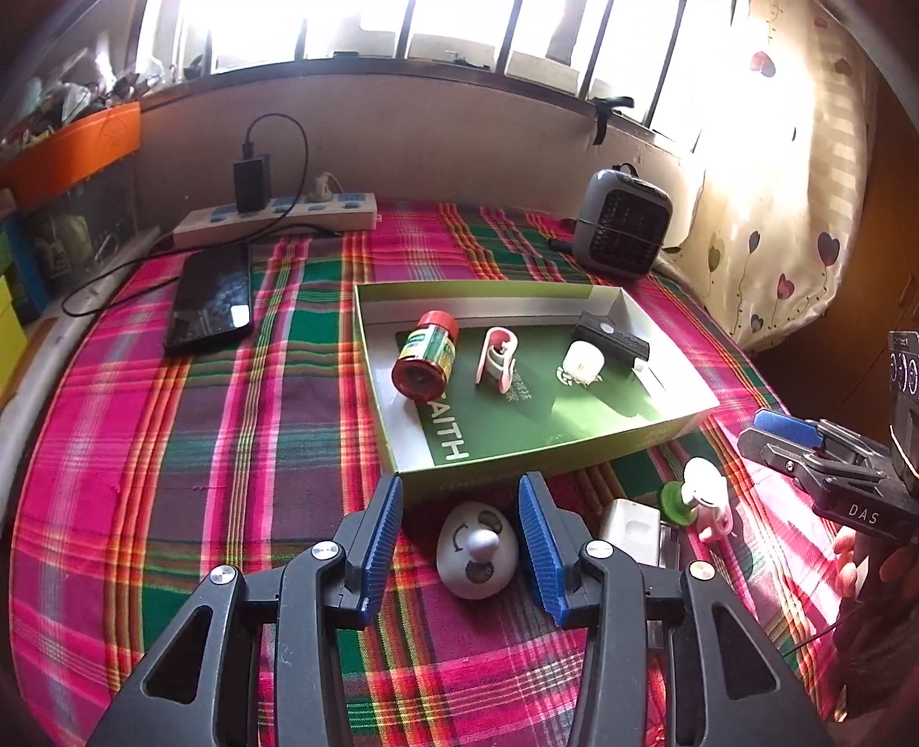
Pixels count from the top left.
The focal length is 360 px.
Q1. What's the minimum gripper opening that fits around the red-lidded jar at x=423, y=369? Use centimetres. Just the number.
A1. 2.9

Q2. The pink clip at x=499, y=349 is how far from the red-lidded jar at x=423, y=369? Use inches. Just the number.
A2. 2.7

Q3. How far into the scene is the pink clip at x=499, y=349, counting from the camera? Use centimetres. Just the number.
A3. 23.7

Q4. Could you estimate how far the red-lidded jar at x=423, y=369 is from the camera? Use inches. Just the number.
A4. 7.4

